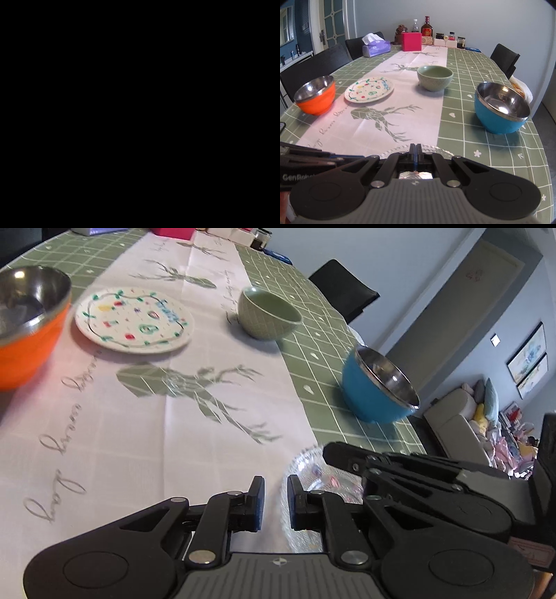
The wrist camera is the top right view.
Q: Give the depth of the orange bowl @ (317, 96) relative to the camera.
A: 0.229 m
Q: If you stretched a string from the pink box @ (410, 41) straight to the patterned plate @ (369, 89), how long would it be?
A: 0.533 m
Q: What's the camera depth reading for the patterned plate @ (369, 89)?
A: 0.357 m
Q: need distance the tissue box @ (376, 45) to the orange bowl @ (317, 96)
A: 0.565 m
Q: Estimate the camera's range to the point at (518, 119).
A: 0.166 m
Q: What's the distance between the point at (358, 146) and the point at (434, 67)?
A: 0.304 m
